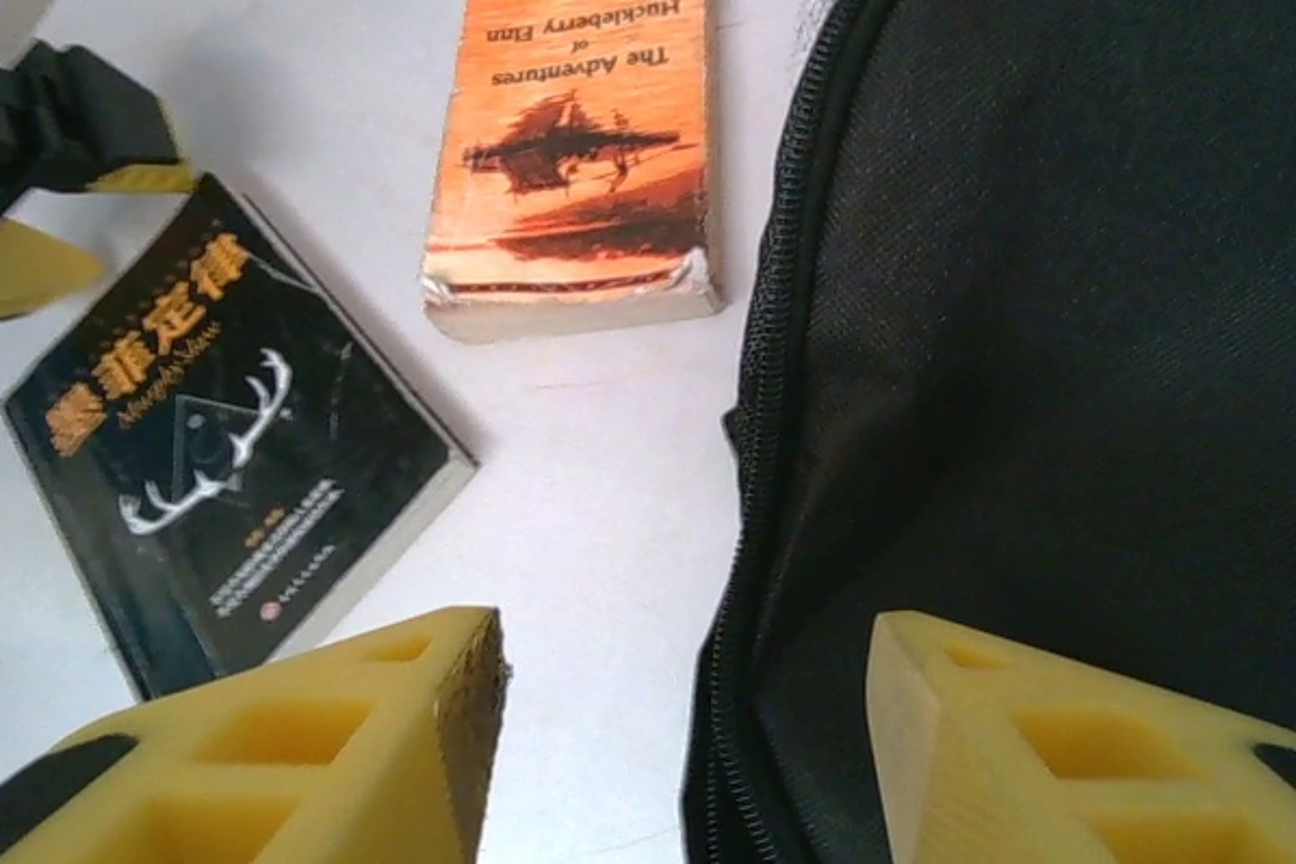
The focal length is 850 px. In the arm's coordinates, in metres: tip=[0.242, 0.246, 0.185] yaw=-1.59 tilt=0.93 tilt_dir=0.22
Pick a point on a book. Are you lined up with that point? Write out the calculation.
Book: at (232, 460)
Spot straight below the gripper: (862, 700)
Gap right in the picture ≈ -0.231 m
Gap up in the picture ≈ 0.085 m
Picture right, in the arm's axes = (cos(yaw), sin(yaw)) = (cos(-1.59), sin(-1.59)) = (-0.019, -1.000)
Picture up, in the arm's axes = (-sin(yaw), cos(yaw)) = (1.000, -0.019)
Move = gap right × picture right + gap up × picture up = -0.231 × (-0.019, -1.000) + 0.085 × (1.000, -0.019) = (0.089, 0.229) m
Target = tip + move = (0.242, 0.246) + (0.089, 0.229) = (0.331, 0.475) m
Length of the move = √(0.089² + 0.229²) = 0.246 m
Lined up (within 0.02 m)? 0.246 ≥ 0.02, so no
